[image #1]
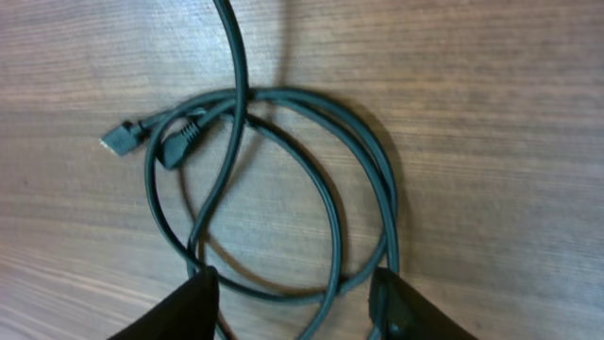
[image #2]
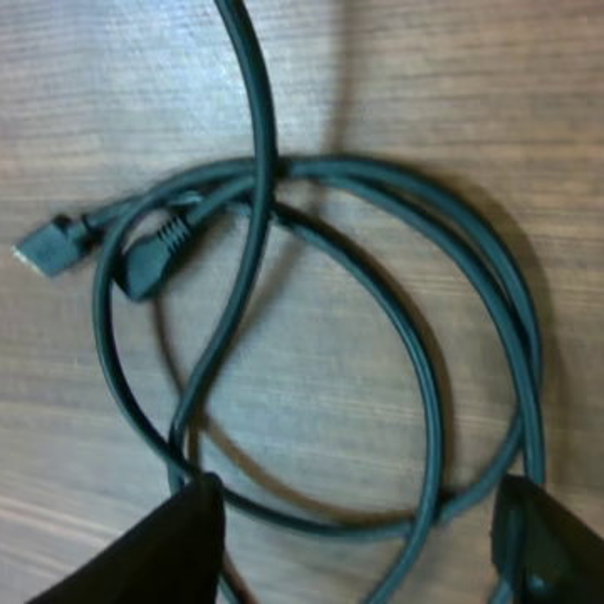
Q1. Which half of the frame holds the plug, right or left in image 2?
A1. left

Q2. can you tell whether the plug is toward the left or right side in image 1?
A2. left

